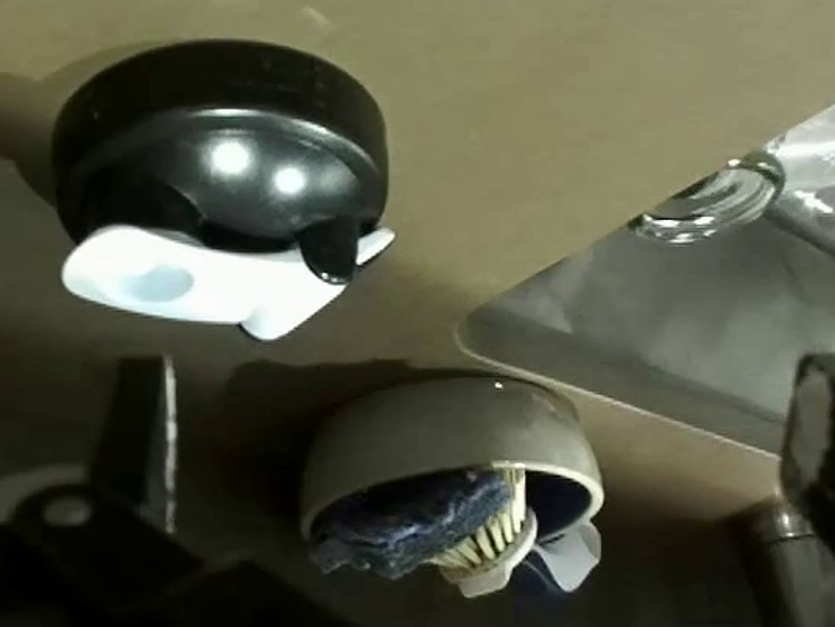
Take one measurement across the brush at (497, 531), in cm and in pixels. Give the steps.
Physical size ≈ 4.9 cm
Opposite edges: (458, 585), (525, 494)
Size in the image = √((525 - 458)² + (585 - 494)²) = 113 px
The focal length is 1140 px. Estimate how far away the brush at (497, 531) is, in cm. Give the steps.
Distance = focal length · physical size / size in the image = 1140 · 4.9 / 113 = 49.4 cm
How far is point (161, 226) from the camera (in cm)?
28.5
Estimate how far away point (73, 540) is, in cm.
11.0
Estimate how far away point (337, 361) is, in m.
0.46
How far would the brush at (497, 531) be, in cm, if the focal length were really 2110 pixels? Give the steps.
Distance = focal length · physical size / size in the image = 2110 · 4.9 / 113 = 91.5 cm
